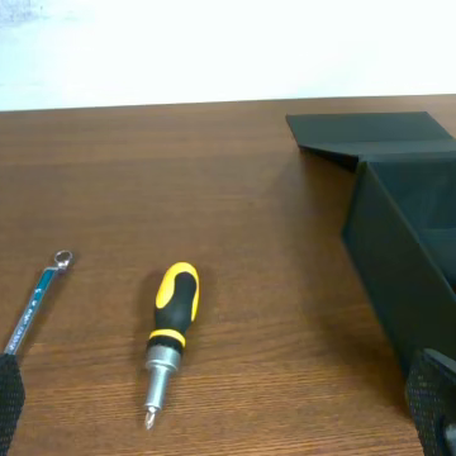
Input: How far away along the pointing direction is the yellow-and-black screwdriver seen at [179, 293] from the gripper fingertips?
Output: 16.8 cm
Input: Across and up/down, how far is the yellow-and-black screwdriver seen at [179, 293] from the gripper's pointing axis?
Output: left: 2.6 cm / down: 9.5 cm
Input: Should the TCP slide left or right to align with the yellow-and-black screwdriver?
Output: left
